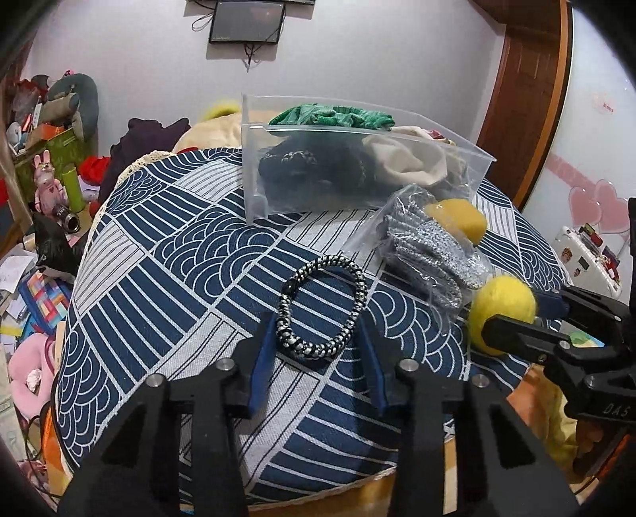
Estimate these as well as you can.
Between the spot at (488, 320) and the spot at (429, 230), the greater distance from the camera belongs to the spot at (429, 230).
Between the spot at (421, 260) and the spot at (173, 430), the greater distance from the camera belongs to the spot at (421, 260).
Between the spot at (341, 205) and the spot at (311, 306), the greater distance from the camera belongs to the spot at (341, 205).
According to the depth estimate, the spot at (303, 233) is 180 mm from the camera.
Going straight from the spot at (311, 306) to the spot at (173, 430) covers 98 mm.
